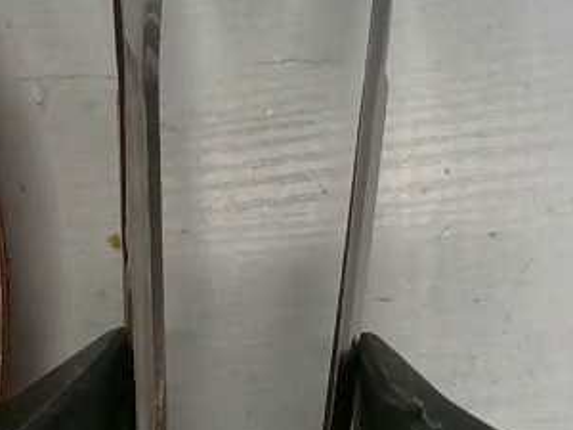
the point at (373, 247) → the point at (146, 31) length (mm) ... 74
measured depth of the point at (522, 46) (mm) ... 177
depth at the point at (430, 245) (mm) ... 175
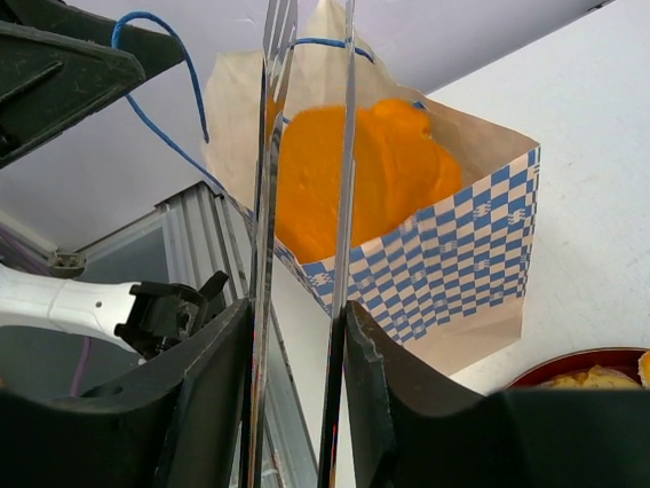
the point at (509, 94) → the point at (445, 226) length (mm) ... 461
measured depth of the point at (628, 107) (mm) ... 569
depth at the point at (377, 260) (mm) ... 278
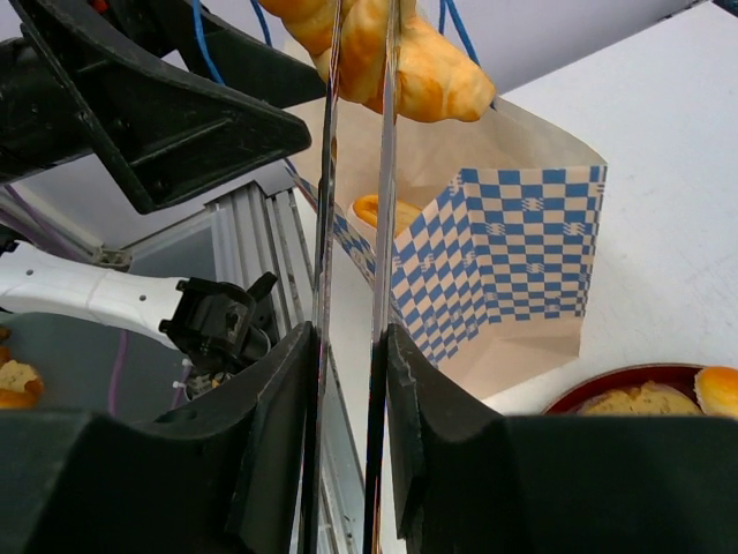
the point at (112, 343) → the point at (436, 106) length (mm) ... 667
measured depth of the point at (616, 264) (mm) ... 486
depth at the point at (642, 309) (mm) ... 454
